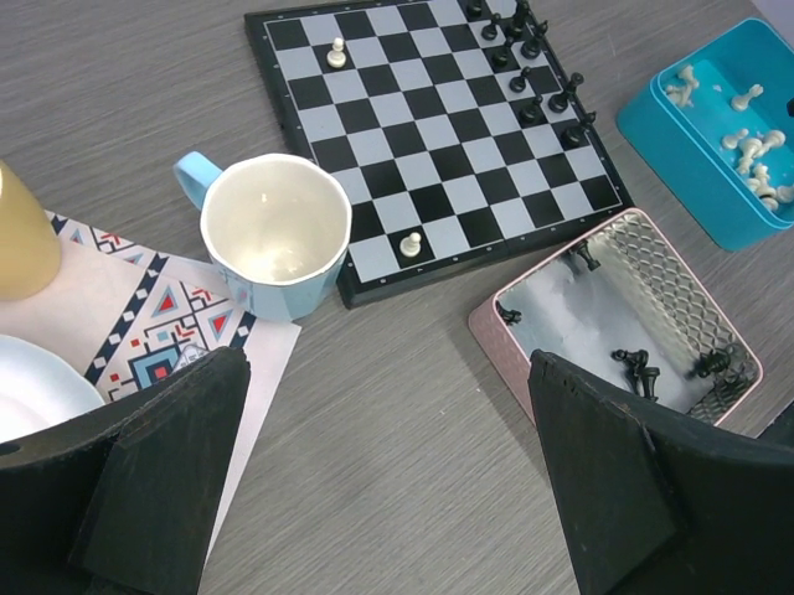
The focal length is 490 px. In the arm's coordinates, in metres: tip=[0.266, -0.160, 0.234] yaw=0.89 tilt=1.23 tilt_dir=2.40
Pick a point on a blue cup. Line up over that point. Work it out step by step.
Blue cup: at (277, 216)
Where the gripper would land: (336, 426)
Error right in the image ≈ -0.050 m
Error up in the image ≈ 0.135 m
Image right, in the arm's axes = (cos(yaw), sin(yaw)) = (cos(0.89), sin(0.89)) = (0.629, 0.777)
Image up, in the arm's axes = (-sin(yaw), cos(yaw)) = (-0.777, 0.629)
Move = error right × image right + error up × image up = -0.050 × (0.629, 0.777) + 0.135 × (-0.777, 0.629) = (-0.136, 0.046) m
New position = tip + move = (0.266, -0.160) + (-0.136, 0.046) = (0.130, -0.114) m
Distance to move = √((-0.136)² + 0.046²) = 0.144 m
Lined up before moving (within 0.02 m)? 0.144 ≥ 0.02, so no
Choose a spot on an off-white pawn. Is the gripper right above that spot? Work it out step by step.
Off-white pawn: at (338, 58)
Where the gripper would land: (336, 426)
Error right in the image ≈ -0.012 m
Error up in the image ≈ 0.308 m
Image right, in the arm's axes = (cos(yaw), sin(yaw)) = (cos(0.89), sin(0.89)) = (0.629, 0.777)
Image up, in the arm's axes = (-sin(yaw), cos(yaw)) = (-0.777, 0.629)
Move = error right × image right + error up × image up = -0.012 × (0.629, 0.777) + 0.308 × (-0.777, 0.629) = (-0.247, 0.184) m
New position = tip + move = (0.266, -0.160) + (-0.247, 0.184) = (0.019, 0.024) m
Distance to move = √((-0.247)² + 0.184²) = 0.308 m
Lined up (within 0.02 m)? 0.308 ≥ 0.02, so no
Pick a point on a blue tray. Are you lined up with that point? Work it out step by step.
Blue tray: at (679, 139)
Where the gripper would land: (336, 426)
Error right in the image ≈ 0.302 m
Error up in the image ≈ 0.256 m
Image right, in the arm's axes = (cos(yaw), sin(yaw)) = (cos(0.89), sin(0.89)) = (0.629, 0.777)
Image up, in the arm's axes = (-sin(yaw), cos(yaw)) = (-0.777, 0.629)
Move = error right × image right + error up × image up = 0.302 × (0.629, 0.777) + 0.256 × (-0.777, 0.629) = (-0.009, 0.396) m
New position = tip + move = (0.266, -0.160) + (-0.009, 0.396) = (0.257, 0.236) m
Distance to move = √((-0.009)² + 0.396²) = 0.396 m
Lined up (within 0.02 m)? 0.396 ≥ 0.02, so no
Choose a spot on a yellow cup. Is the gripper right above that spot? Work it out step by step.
Yellow cup: at (29, 241)
Where the gripper would land: (336, 426)
Error right in the image ≈ -0.193 m
Error up in the image ≈ 0.100 m
Image right, in the arm's axes = (cos(yaw), sin(yaw)) = (cos(0.89), sin(0.89)) = (0.629, 0.777)
Image up, in the arm's axes = (-sin(yaw), cos(yaw)) = (-0.777, 0.629)
Move = error right × image right + error up × image up = -0.193 × (0.629, 0.777) + 0.100 × (-0.777, 0.629) = (-0.199, -0.087) m
New position = tip + move = (0.266, -0.160) + (-0.199, -0.087) = (0.067, -0.247) m
Distance to move = √((-0.199)² + (-0.087)²) = 0.217 m
Lined up (within 0.02 m)? 0.217 ≥ 0.02, so no
